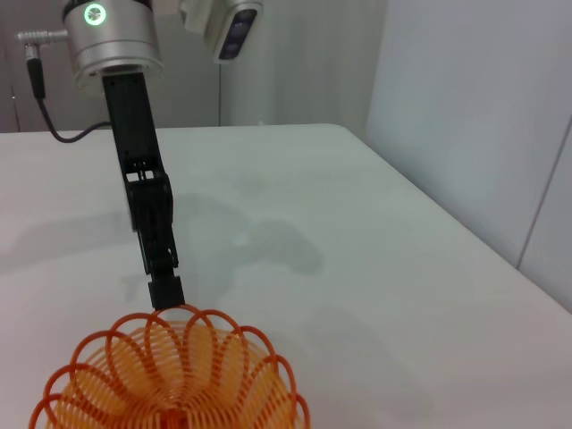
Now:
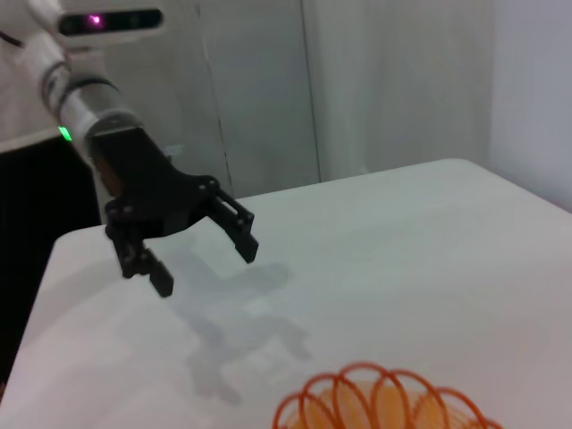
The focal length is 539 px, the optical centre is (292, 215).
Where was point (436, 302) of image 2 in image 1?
[279, 254]
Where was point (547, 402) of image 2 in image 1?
[350, 351]
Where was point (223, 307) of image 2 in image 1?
[66, 238]
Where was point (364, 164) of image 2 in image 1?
[263, 115]
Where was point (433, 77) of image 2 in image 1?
[334, 37]
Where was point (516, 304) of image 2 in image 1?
[349, 262]
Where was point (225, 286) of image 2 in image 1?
[73, 217]
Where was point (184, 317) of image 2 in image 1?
[21, 243]
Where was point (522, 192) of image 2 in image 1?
[385, 162]
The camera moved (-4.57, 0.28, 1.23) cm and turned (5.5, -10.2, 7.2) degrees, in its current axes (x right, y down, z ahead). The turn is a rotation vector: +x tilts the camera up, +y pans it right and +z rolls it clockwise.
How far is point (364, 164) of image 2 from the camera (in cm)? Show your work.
Match in image 1: (263, 115)
Lens distortion: small
Corrected for the turn = (263, 115) rotated by (-5.5, 10.2, -7.2) degrees = (350, 166)
Shift in x = 350 - 364 = -14 px
Pixels from centre = 350 - 292 = 58 px
Depth = (focal length · move right - pixels from centre · move ahead) / shift = (539 · (-4.57) - 58 · 1.23) / (-14) = (-2463.23 - 71.34) / (-14) = -2534.57 / (-14) = 181.0 cm
